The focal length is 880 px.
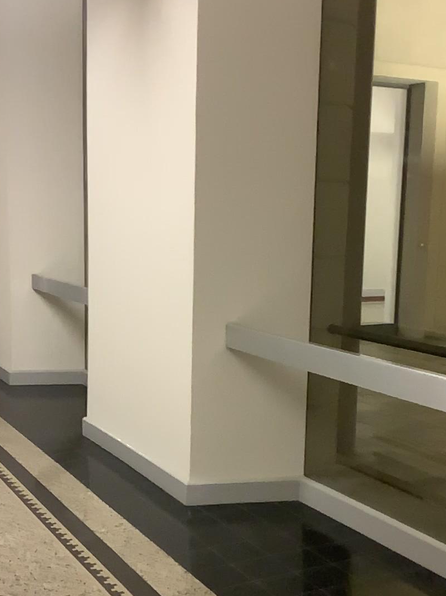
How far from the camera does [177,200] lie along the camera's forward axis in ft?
15.0

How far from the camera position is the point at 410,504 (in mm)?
4317

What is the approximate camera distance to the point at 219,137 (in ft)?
14.6

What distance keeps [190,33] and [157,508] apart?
2.38 meters

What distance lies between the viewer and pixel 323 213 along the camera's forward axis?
4.64 m

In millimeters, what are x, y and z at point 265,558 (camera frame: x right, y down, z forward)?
(188, 1153, 3857)

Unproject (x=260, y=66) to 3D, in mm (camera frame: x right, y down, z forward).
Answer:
(190, -1140, 4435)

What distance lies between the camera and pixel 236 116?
14.6 ft

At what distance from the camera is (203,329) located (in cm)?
451

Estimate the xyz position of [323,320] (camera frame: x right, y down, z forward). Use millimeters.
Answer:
(542, 124, 4742)

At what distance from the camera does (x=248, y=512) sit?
4.43m

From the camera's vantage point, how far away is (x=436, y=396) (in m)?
3.13

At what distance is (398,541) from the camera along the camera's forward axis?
12.7 feet
